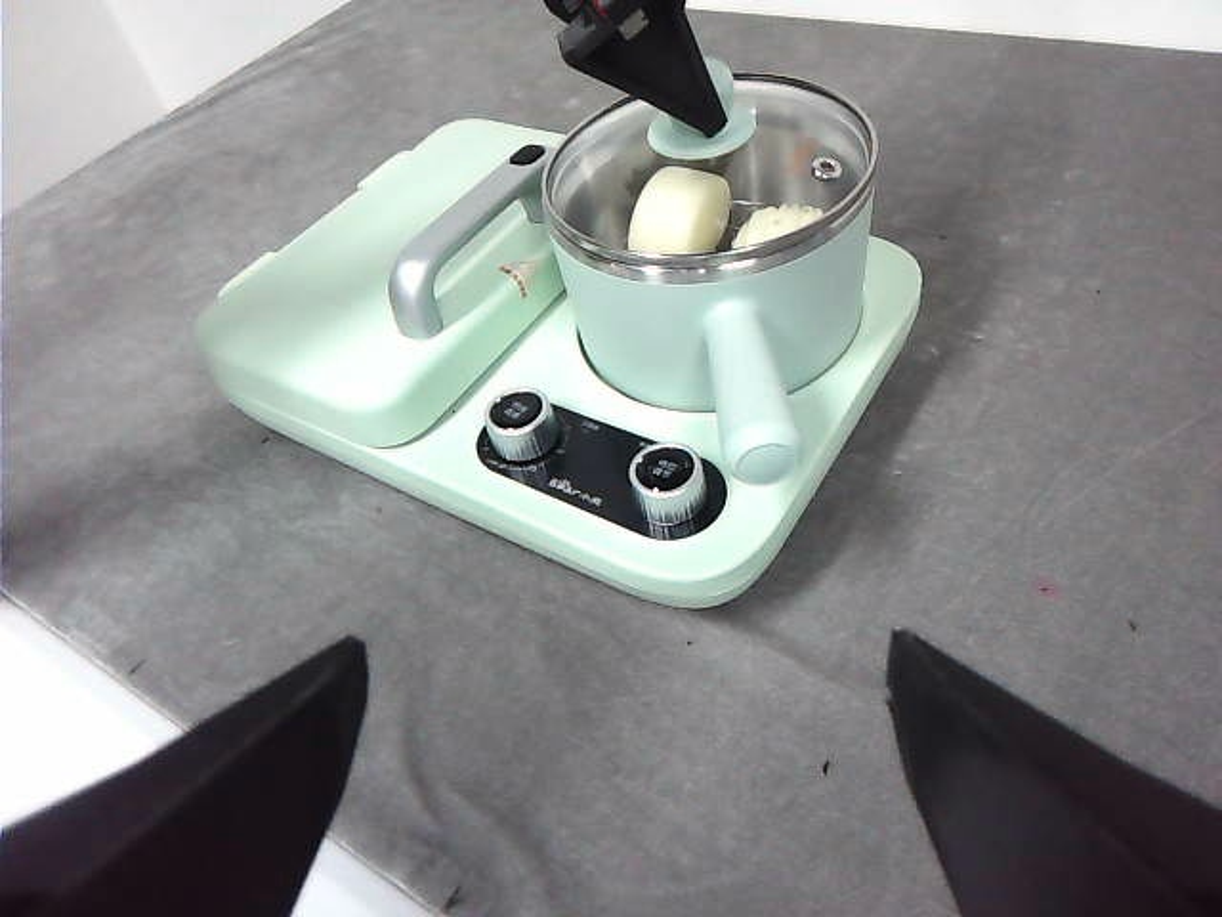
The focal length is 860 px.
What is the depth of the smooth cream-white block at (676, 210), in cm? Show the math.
Physical span ≈ 4.7 cm
Endpoints: (634, 210), (728, 210)
Apparent span = 728 − 634 = 94 px
Depth = focal length × physical span ÷ apparent span = 860 × 4.7 ÷ 94 = 43.0 cm
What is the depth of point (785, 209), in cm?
41.4
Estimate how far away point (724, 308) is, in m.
0.370
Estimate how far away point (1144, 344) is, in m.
0.478
